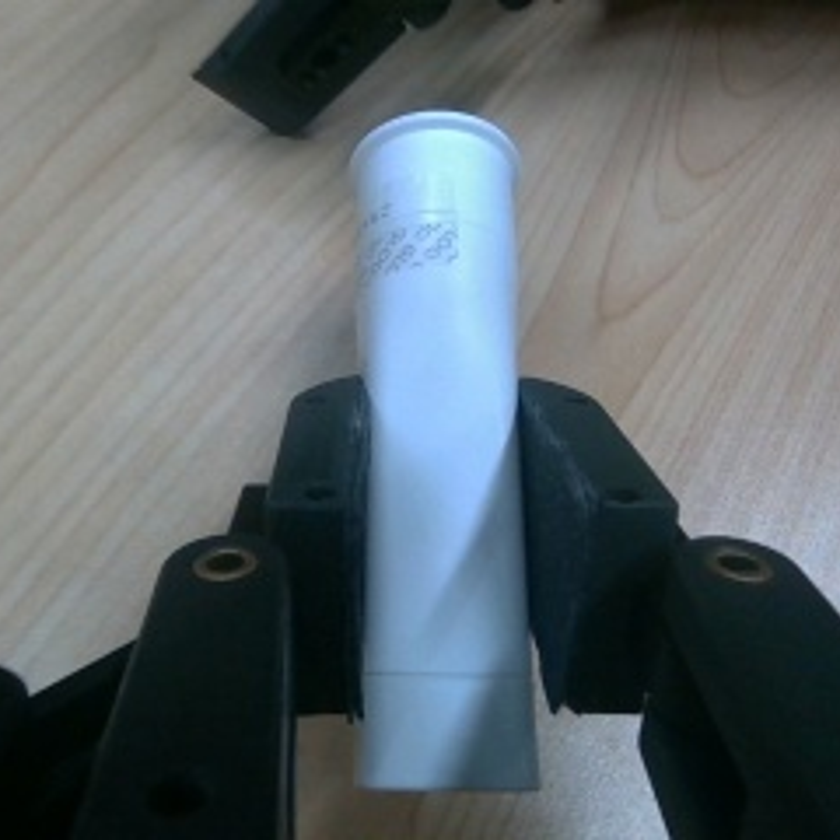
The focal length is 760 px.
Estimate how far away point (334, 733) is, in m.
0.111
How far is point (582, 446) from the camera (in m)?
0.086
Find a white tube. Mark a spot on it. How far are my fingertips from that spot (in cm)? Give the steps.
Where the fingertips would meet: pixel (432, 471), depth ~ 11.4 cm
White tube: pixel (439, 351), depth ~ 9.9 cm
Ahead = object depth - fingertip depth = 9.9 - 11.4 = -1.5 cm
Right of the fingertips ~ 0.0 cm
Down from the fingertips ~ -1.6 cm
Total distance = sqrt(ahead**2 + right**2 + down**2) = sqrt((-1.5)**2 + 0.0**2 + (-1.6)**2) = 2.2 cm
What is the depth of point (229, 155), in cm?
17.0
